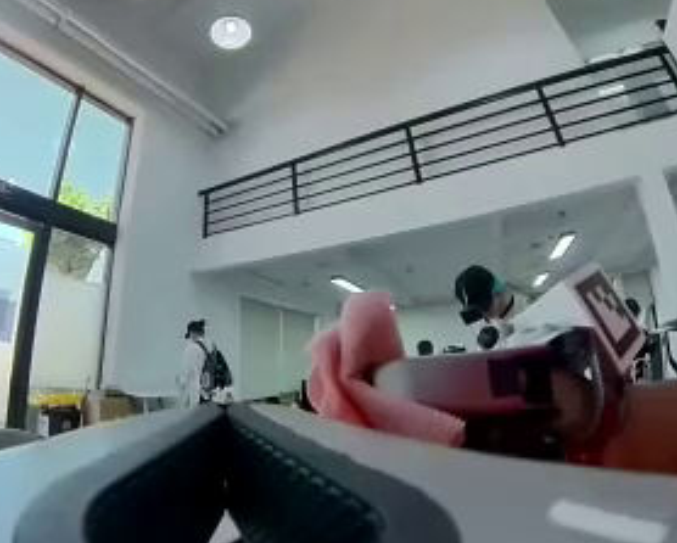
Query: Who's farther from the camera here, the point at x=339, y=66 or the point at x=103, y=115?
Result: The point at x=339, y=66, it's more distant.
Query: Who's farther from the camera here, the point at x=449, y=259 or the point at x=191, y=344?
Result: The point at x=449, y=259, it's more distant.
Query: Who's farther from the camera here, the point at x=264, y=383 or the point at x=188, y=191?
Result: The point at x=264, y=383, it's more distant.
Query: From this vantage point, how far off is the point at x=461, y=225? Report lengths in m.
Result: Depth: 4.31m.
